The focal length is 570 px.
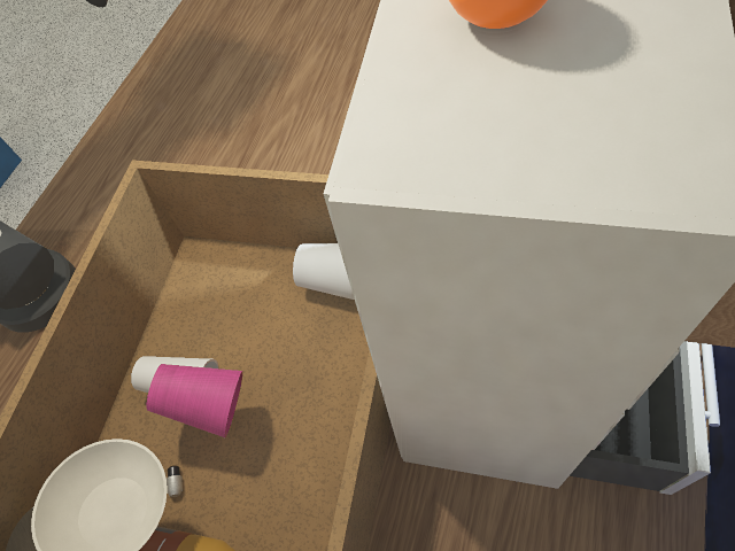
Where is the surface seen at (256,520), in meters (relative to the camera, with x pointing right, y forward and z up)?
(-0.135, 0.699, -0.298)

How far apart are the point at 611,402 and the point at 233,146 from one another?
2.669ft

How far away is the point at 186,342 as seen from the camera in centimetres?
83.7

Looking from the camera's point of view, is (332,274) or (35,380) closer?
(35,380)

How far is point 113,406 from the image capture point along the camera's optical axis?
2.621ft

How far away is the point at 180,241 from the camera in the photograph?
0.929 metres

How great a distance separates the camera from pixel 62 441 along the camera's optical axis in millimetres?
709

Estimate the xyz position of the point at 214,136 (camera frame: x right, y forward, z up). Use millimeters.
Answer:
(-281, 1053, 256)

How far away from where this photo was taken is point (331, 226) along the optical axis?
0.828 metres

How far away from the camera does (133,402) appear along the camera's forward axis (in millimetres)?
799

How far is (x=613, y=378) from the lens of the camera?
0.377m

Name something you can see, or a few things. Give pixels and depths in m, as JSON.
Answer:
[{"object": "cup", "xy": [195, 396], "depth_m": 0.664}, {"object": "bowl", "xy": [101, 499], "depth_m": 0.620}, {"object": "plug", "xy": [173, 481], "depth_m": 0.717}]

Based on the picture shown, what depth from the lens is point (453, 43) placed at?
0.315 m

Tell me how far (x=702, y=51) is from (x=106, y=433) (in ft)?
2.588

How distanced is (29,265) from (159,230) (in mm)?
181

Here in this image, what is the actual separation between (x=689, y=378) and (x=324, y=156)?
0.649 m

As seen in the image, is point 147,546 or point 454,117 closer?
point 454,117

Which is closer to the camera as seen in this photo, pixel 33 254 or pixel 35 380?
pixel 35 380
